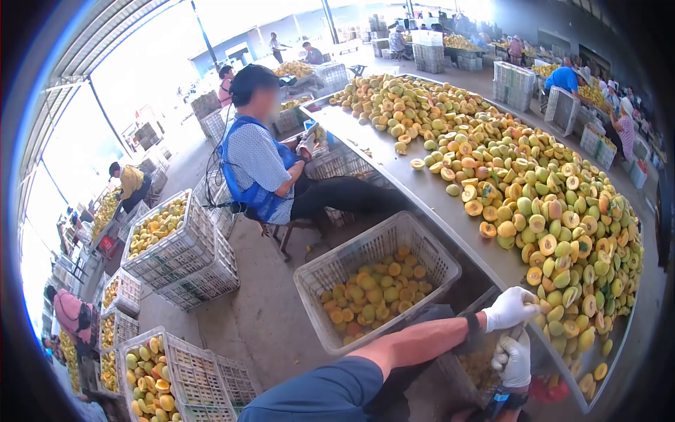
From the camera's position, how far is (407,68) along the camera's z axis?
260.2cm

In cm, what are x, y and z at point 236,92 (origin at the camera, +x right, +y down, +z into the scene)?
(-41.8, -48.5, 65.4)

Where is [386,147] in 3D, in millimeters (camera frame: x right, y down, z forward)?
(201, -338, 993)

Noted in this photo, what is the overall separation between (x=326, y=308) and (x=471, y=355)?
0.626 m

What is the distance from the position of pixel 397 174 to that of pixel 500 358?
726 millimetres

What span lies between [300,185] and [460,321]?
0.807 m

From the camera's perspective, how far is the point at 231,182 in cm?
78.6

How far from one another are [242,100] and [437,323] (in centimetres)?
95.4

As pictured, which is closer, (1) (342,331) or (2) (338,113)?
(1) (342,331)

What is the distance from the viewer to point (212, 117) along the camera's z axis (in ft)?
6.527

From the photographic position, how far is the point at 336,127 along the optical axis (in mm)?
1087

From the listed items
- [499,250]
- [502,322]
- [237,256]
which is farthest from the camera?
[237,256]

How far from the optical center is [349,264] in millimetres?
904

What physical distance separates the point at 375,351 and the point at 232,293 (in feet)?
3.276

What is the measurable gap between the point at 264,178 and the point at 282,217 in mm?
205

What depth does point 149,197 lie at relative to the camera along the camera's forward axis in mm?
1735

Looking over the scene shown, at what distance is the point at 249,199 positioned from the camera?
2.880 feet

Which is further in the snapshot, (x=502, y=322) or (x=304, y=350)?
(x=304, y=350)

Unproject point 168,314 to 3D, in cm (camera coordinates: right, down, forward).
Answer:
(-111.7, 61.4, 91.6)

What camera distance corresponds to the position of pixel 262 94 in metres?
0.745

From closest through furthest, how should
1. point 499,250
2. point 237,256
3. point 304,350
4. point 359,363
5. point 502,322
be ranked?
point 359,363 → point 502,322 → point 499,250 → point 304,350 → point 237,256

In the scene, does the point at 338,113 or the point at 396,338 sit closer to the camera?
the point at 396,338

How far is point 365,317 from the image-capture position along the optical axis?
80.7cm
